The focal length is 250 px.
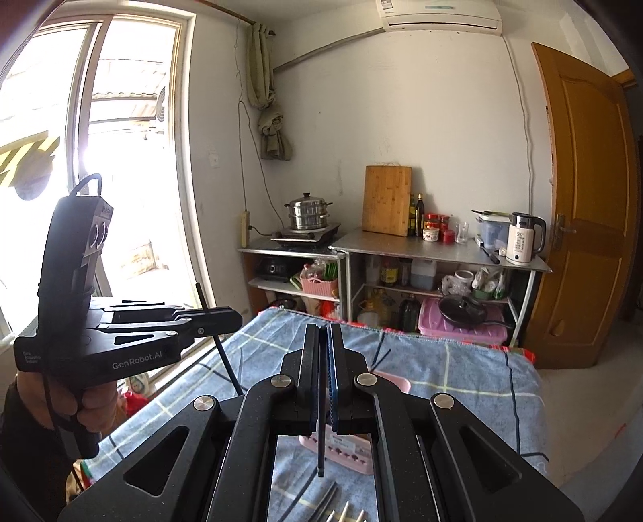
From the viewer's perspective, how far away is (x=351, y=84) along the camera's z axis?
1.339 metres

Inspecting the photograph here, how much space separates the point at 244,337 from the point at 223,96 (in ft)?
4.780

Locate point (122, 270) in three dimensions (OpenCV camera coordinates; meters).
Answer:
(-3.073, 0.016, 2.953)

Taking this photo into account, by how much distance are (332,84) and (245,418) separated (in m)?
1.899

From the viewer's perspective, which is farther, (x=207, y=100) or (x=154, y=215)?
(x=154, y=215)

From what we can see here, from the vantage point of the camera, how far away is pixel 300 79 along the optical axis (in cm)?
144.9

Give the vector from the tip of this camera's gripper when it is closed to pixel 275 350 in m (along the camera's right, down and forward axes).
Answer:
(-0.111, 0.164, 0.456)

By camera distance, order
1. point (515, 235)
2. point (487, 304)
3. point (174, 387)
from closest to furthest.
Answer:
point (174, 387) → point (515, 235) → point (487, 304)

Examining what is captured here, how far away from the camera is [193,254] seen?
137.0cm

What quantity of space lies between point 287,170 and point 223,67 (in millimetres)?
944

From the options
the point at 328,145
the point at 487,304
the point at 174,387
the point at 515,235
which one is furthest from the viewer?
the point at 328,145

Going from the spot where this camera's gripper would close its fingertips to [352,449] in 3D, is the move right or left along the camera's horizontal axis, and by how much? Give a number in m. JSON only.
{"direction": "right", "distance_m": 0.044}

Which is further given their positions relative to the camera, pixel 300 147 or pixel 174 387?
pixel 300 147

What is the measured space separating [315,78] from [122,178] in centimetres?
281.8

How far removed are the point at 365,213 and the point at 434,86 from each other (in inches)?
39.60

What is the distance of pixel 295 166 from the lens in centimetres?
173.2

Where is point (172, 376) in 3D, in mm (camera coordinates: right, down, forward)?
(-885, 640, 1199)

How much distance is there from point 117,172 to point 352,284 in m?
3.310

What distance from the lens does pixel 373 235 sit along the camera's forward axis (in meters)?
1.518

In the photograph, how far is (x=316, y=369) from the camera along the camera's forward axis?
89 mm

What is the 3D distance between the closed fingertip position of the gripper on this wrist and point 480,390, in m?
0.466

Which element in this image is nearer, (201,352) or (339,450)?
(339,450)

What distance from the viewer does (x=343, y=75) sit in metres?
1.331

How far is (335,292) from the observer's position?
4.633ft

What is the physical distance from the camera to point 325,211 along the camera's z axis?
151.1 centimetres

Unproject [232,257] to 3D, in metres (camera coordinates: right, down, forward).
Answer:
(-0.569, -0.082, 1.548)

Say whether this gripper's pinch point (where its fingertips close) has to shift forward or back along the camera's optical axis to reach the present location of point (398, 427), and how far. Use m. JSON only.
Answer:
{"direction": "back", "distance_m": 0.074}
